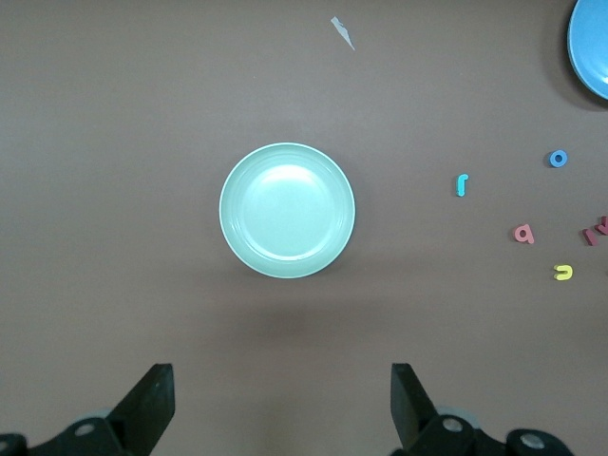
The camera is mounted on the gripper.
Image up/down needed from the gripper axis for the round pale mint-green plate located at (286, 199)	Up
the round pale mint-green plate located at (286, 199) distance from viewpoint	55.1 cm
